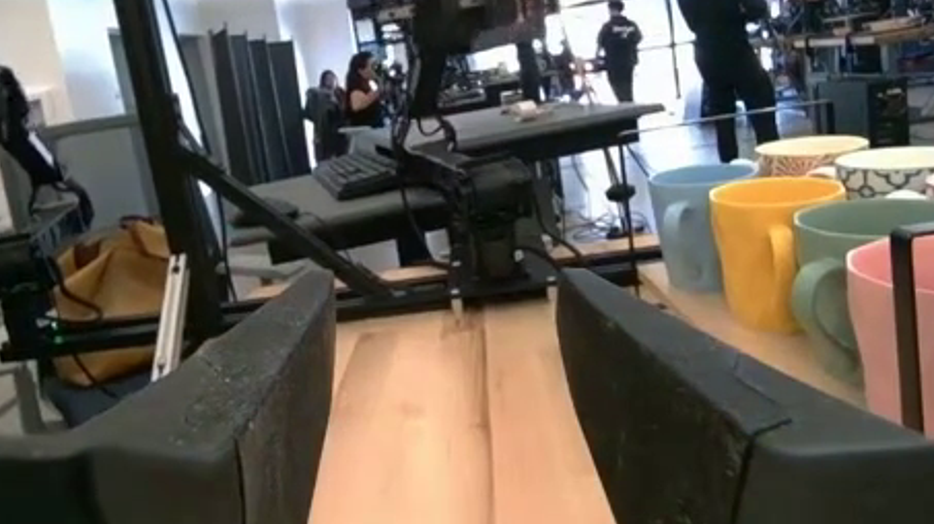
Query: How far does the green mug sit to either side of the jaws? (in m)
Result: Right: 0.286 metres.
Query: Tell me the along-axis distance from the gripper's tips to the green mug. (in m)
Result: 0.304 metres.
